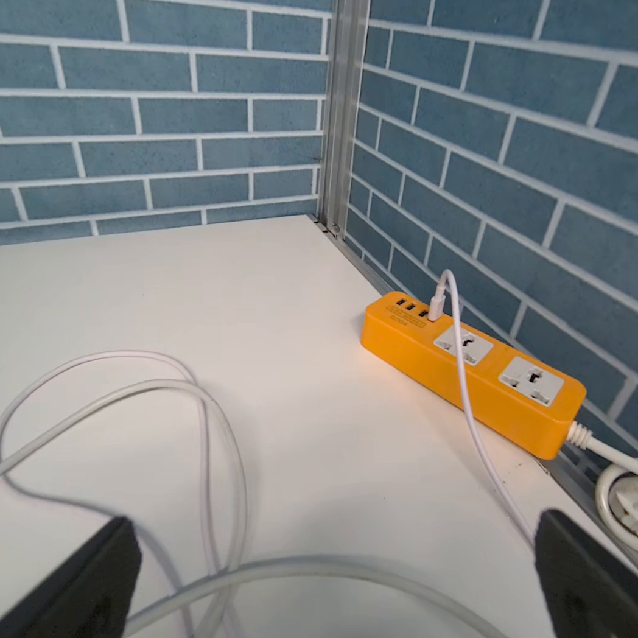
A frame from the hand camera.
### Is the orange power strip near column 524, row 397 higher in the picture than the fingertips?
Yes.

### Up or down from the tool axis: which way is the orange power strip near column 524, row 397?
The gripper should go down.

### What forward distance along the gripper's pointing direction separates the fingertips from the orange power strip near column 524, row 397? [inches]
Looks like 5.7 inches.

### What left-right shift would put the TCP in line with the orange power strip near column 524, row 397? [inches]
5.0 inches to the right, more or less.

